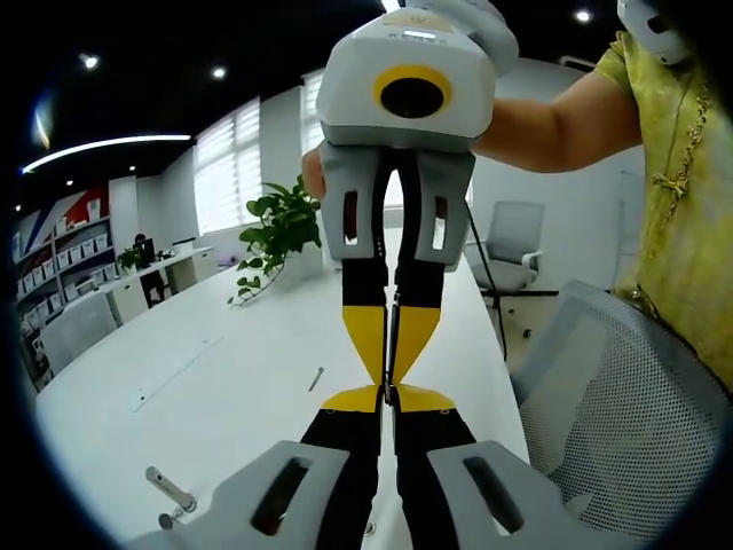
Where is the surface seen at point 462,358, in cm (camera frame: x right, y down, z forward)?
(12.2, 12.3, 35.0)

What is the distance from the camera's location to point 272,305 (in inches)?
24.20

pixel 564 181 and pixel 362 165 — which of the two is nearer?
pixel 362 165

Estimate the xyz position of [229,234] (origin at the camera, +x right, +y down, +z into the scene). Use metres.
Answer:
(-2.272, -0.665, 2.998)

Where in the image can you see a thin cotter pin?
(387, 392)

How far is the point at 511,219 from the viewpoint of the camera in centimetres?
158.5

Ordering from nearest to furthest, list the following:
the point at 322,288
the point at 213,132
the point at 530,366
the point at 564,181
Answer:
the point at 530,366 < the point at 322,288 < the point at 564,181 < the point at 213,132

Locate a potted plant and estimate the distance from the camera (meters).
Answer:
[276,235], 0.696 meters

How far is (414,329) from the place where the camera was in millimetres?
117

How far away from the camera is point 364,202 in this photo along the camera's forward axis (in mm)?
114

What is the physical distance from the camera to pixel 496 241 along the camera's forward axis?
169.1 centimetres

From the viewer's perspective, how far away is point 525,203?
1.491 metres

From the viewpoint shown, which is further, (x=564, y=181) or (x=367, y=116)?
(x=564, y=181)

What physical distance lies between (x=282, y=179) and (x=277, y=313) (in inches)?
98.27

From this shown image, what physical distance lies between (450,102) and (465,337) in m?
0.392

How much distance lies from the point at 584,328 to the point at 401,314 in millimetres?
246

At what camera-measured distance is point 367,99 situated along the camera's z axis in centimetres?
7.0

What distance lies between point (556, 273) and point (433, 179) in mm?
2568

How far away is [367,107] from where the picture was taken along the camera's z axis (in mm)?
75
